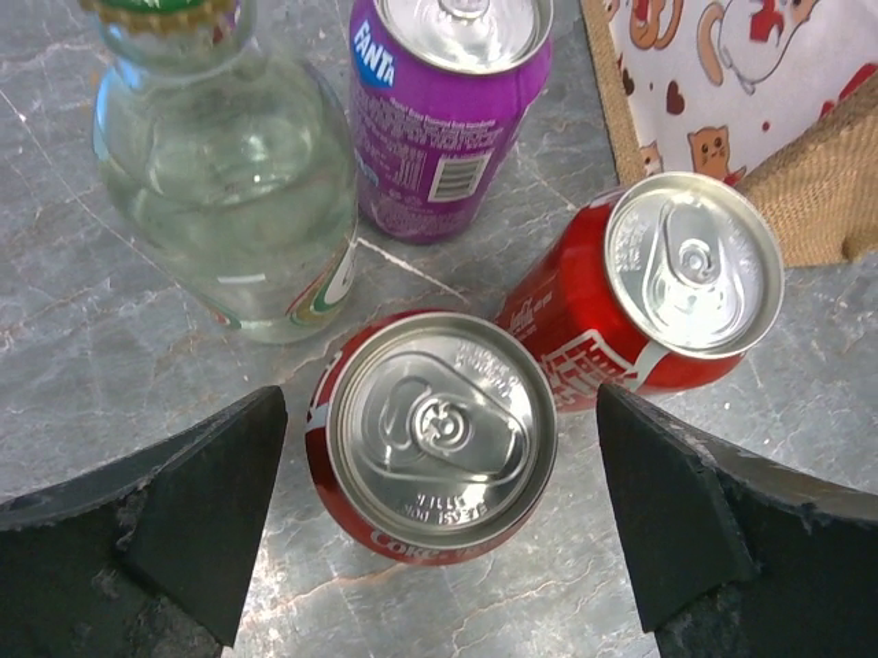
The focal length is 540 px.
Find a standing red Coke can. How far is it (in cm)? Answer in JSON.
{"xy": [439, 439], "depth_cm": 12.3}
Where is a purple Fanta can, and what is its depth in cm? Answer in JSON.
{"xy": [446, 110], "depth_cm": 15.7}
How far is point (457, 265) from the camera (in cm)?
25.5
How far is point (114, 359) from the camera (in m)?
0.219
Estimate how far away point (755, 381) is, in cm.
26.7
